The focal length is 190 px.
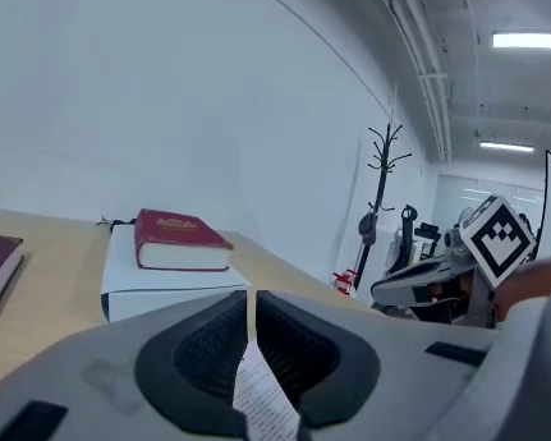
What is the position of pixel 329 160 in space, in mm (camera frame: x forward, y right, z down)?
(1291, 378, -408)

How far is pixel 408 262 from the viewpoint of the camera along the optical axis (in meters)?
1.955

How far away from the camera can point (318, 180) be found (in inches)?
49.82

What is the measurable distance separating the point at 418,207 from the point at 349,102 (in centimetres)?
377.9

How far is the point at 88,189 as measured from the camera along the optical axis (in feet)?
1.547

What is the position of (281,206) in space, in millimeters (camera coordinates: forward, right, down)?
(1092, 37, -79)

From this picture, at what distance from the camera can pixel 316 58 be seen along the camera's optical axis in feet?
3.270

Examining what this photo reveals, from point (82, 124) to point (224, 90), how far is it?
57.1 centimetres

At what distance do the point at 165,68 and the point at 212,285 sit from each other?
30.11 inches

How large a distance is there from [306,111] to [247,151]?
48.8cm

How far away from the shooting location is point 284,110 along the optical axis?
3.059ft

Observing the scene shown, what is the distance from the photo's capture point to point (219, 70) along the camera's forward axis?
0.650m

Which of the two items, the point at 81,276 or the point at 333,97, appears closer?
the point at 81,276

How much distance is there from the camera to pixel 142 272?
253 mm

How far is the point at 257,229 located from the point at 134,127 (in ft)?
2.414

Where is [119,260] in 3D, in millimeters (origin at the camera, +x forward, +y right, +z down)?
(264, -259, 74)

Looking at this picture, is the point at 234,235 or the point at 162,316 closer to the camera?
the point at 162,316

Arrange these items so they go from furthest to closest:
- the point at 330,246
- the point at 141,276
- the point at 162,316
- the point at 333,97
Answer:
1. the point at 330,246
2. the point at 333,97
3. the point at 141,276
4. the point at 162,316

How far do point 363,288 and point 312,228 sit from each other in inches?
42.96

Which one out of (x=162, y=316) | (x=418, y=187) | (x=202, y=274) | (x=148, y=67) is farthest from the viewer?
(x=418, y=187)

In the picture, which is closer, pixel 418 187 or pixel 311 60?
pixel 311 60

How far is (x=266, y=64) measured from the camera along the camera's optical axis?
2.582 feet

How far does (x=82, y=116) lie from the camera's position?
0.388 m
